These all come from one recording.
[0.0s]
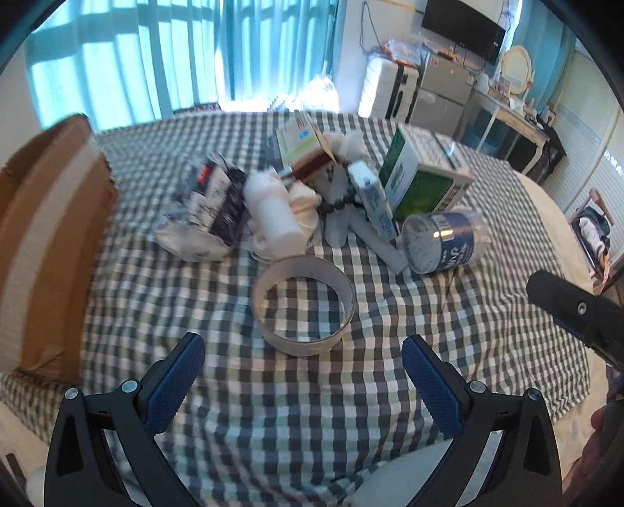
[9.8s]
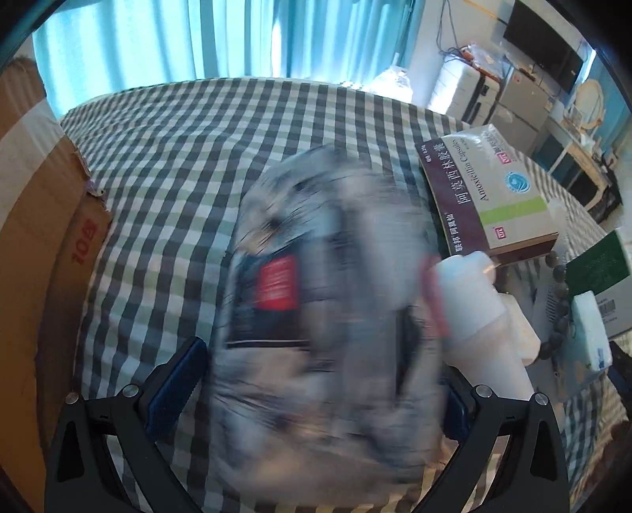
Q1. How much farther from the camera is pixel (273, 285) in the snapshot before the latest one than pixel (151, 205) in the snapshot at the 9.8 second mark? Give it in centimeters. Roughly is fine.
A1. 7

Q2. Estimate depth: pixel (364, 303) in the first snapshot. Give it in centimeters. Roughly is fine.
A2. 21

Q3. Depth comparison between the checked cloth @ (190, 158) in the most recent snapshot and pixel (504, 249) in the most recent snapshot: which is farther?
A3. checked cloth @ (190, 158) in the most recent snapshot

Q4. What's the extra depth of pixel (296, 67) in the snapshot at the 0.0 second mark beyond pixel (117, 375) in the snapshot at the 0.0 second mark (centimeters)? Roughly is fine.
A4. 123

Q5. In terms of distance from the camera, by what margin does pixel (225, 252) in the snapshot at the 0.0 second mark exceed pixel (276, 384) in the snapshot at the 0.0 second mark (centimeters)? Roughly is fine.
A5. 5

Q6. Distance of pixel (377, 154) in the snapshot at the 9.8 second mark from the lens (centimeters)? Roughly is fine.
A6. 18

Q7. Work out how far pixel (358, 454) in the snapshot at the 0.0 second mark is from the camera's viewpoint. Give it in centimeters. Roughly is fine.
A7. 14

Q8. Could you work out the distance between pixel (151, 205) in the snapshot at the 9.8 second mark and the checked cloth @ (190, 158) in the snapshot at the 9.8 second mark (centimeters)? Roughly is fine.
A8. 5

